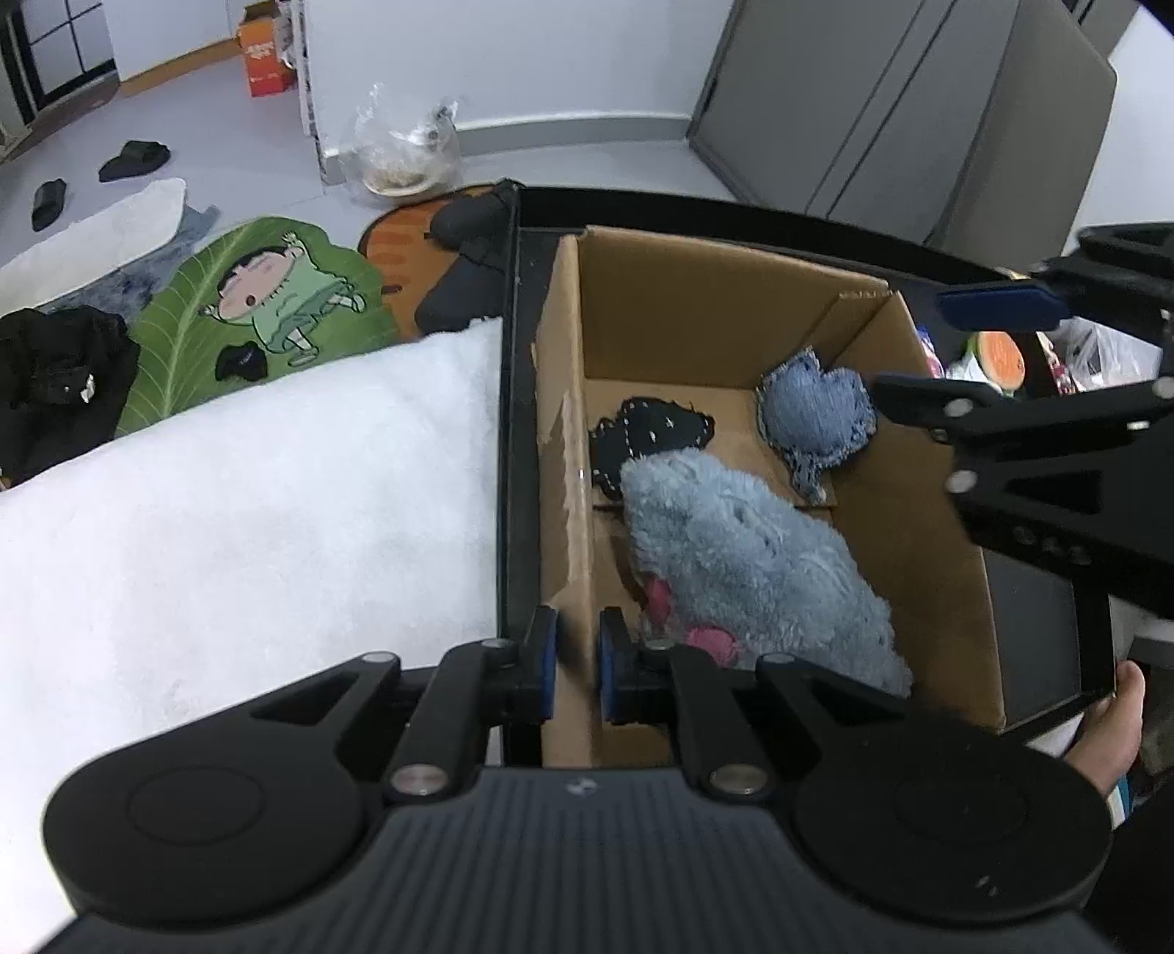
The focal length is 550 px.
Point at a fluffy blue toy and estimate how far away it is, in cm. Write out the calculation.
Position in the image: (752, 568)
Edge pixels: (737, 645), (796, 509)
Size in the image = √((796 − 737)² + (645 − 509)²) = 148 px
Actual size ≈ 4.8 cm
Distance from the camera = focal length × actual size ÷ size in the image = 550 × 4.8 ÷ 148 = 17.8 cm
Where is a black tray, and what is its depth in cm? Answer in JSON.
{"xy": [1029, 624], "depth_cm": 26.4}
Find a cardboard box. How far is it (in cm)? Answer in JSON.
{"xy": [662, 316], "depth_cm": 23.1}
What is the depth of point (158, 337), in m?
0.735
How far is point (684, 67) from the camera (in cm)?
102.4
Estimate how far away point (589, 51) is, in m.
0.917
